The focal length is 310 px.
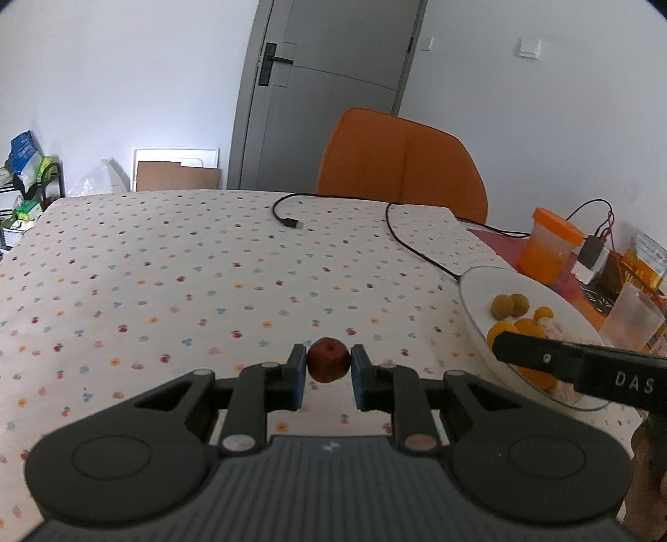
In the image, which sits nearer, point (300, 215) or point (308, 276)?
point (308, 276)

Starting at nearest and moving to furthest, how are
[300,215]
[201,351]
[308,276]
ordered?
[201,351] → [308,276] → [300,215]

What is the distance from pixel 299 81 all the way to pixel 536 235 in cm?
138.7

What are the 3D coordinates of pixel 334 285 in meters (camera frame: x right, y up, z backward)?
(0.002, -0.006, -0.295)

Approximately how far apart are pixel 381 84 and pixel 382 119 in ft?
3.446

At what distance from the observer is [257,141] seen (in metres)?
1.460

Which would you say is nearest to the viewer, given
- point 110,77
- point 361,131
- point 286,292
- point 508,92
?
point 286,292

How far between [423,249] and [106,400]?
1.265 feet

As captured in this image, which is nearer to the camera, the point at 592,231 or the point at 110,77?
the point at 592,231

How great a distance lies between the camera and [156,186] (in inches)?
52.73

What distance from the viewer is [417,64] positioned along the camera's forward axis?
4.468 feet

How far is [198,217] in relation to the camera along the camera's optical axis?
1.156 ft

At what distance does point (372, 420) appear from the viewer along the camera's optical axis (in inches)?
7.16

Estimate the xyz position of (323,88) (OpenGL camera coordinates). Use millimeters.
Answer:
(-47, 986, -1391)

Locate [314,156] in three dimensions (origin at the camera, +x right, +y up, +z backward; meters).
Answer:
(-0.095, 0.668, -1.604)

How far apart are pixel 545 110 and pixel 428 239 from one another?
0.833 metres

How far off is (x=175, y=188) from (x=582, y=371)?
1.635m

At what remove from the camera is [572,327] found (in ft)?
0.936

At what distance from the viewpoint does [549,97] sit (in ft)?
2.352

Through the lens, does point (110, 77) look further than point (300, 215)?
Yes

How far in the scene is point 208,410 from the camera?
8.1 centimetres

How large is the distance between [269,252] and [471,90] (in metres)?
1.260

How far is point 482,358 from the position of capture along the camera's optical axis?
0.235 metres
